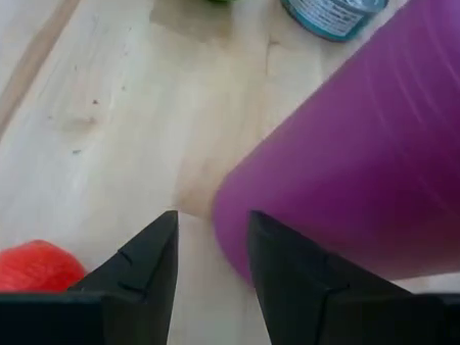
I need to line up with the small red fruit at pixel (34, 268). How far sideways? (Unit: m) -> left 0.058
